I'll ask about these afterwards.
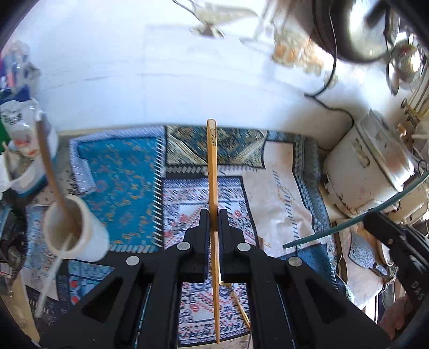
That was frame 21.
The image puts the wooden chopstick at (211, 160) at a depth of 126 mm.
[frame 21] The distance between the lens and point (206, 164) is 368 mm.
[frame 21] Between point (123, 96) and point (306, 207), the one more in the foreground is point (123, 96).
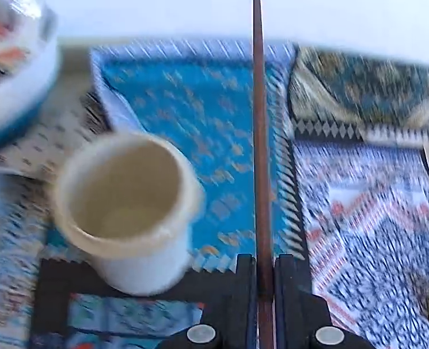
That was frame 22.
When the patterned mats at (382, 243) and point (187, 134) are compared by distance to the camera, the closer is the patterned mats at (382, 243).
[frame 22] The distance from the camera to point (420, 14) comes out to 330 mm.
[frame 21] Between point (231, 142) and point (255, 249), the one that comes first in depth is point (255, 249).
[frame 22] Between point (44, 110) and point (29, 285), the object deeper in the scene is point (44, 110).
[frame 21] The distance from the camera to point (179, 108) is 307 mm.
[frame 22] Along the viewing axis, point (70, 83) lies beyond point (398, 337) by 140 mm.
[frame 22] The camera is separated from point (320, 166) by 351 mm.
